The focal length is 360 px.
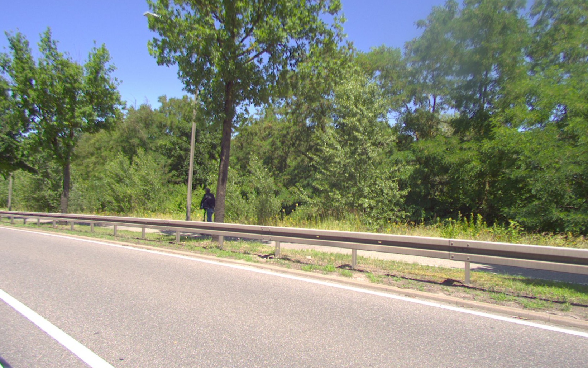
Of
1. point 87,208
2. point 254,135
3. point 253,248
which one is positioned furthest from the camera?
point 87,208

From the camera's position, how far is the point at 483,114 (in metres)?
18.1

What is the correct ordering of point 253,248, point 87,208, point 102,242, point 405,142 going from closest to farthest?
point 253,248 → point 102,242 → point 405,142 → point 87,208

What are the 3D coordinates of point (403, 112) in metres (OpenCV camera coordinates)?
(7.48, -4.74, 24.83)

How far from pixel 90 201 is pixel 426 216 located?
29217 mm

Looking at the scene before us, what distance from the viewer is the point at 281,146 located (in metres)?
24.3

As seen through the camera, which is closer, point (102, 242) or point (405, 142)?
point (102, 242)

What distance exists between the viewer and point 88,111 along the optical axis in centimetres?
1581

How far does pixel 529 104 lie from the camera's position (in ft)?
49.2

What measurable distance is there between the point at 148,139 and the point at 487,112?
100ft

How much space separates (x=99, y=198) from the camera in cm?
3323

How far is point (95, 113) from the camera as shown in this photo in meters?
18.1

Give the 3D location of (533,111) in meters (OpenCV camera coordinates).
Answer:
(8.96, -2.63, 13.64)

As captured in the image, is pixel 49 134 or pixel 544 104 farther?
pixel 49 134

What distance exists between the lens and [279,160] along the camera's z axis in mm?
28826

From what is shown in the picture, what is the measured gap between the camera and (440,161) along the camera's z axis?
57.7ft

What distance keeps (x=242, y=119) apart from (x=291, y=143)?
30.7 ft

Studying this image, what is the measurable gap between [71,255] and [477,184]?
1653cm

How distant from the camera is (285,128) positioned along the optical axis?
27.1 meters

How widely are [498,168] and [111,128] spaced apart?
17.6 m

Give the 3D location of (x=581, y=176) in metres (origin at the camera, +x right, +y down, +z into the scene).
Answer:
(10.45, -0.26, 13.30)

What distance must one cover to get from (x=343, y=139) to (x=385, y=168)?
2.38m

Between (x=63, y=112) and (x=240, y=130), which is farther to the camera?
(x=63, y=112)
